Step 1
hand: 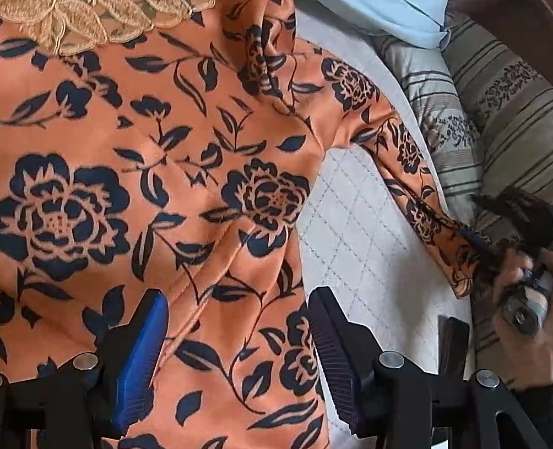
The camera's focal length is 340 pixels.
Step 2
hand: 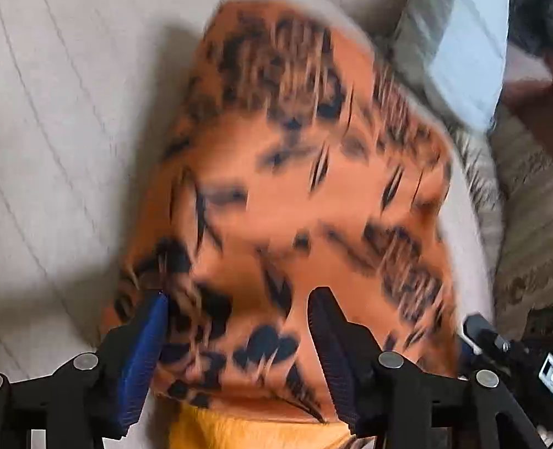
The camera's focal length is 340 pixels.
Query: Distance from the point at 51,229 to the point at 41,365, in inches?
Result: 2.7 inches
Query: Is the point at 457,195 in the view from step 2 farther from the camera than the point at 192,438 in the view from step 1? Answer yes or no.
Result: yes
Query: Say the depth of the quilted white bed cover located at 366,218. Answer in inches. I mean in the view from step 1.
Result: 12.8 inches
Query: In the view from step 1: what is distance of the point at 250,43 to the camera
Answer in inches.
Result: 10.0 inches
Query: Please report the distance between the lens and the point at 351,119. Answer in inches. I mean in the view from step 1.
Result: 12.4 inches
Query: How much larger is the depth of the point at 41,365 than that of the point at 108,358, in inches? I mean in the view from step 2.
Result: 2.0 inches
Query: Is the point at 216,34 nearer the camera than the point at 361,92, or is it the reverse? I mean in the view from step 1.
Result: the point at 216,34
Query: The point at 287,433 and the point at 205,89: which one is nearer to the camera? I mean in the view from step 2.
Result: the point at 287,433
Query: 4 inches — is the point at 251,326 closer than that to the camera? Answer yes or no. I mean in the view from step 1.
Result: no
